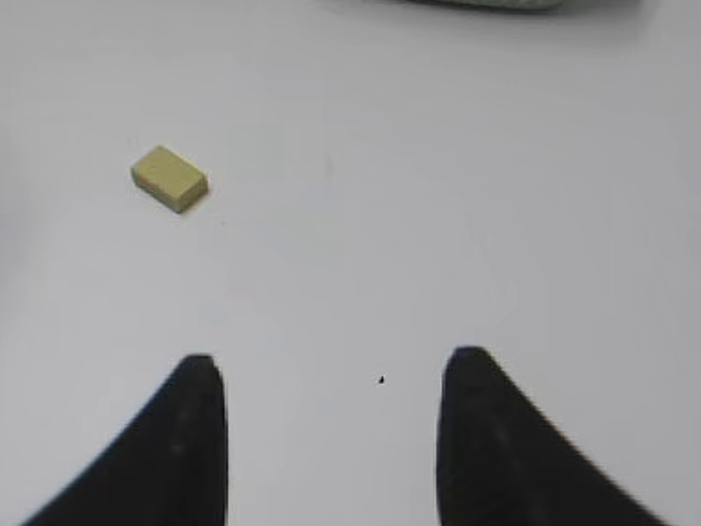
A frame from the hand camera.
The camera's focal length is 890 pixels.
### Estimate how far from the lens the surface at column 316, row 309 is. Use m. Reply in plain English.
The range from the camera to the surface at column 316, row 309 is 0.386 meters.

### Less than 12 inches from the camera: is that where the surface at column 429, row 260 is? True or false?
False.

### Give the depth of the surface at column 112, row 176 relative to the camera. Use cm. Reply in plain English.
In camera coordinates, the surface at column 112, row 176 has a depth of 42.7 centimeters.

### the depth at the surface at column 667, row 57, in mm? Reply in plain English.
From the lens, the surface at column 667, row 57 is about 484 millimeters away.

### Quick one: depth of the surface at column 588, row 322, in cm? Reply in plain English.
From where the picture was taken, the surface at column 588, row 322 is about 38.5 centimeters away.

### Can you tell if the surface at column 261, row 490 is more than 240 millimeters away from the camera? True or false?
True.

